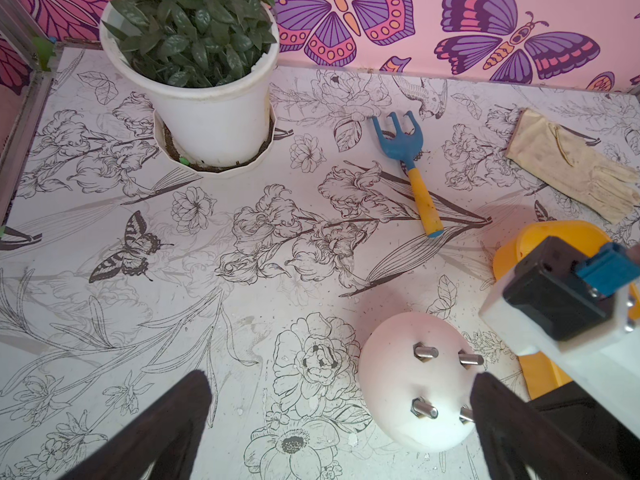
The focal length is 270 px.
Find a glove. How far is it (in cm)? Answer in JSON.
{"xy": [546, 150], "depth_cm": 50.2}
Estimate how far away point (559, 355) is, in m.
0.118
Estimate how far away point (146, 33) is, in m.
0.243
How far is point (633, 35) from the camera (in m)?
0.518
